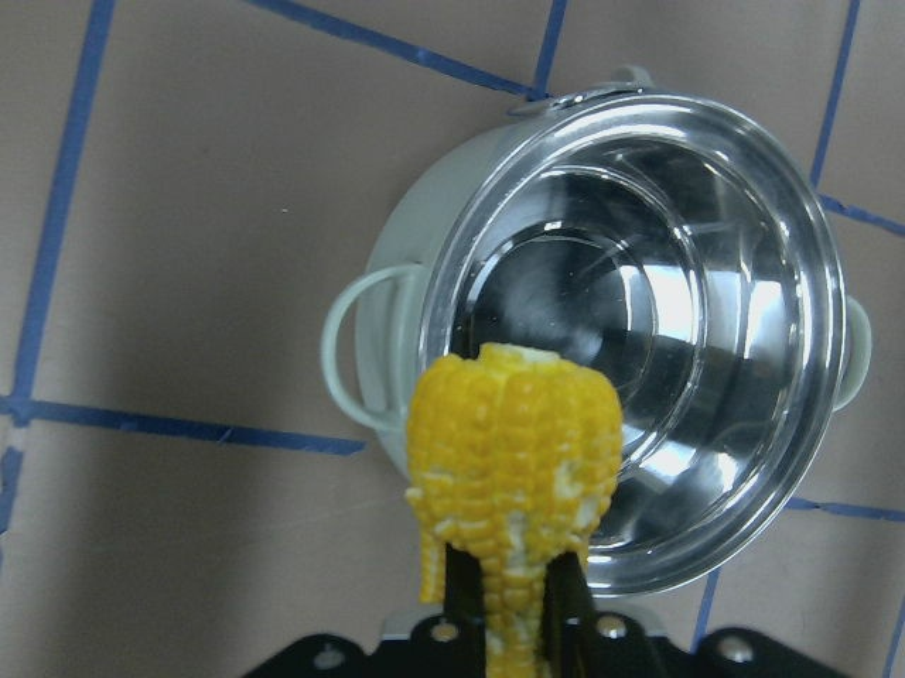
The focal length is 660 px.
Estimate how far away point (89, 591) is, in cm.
36.1
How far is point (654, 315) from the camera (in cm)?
42.0
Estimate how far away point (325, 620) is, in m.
0.41
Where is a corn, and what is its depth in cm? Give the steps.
Position in the image: (514, 427)
Endpoints: (413, 509), (602, 512)
Size in the image = sqrt((602 - 413)^2 + (512 - 509)^2) = 189 px
Physical size: about 4.0 cm
Depth = focal length * physical size / size in the image = 660 * 4.0 / 189 = 14.0 cm
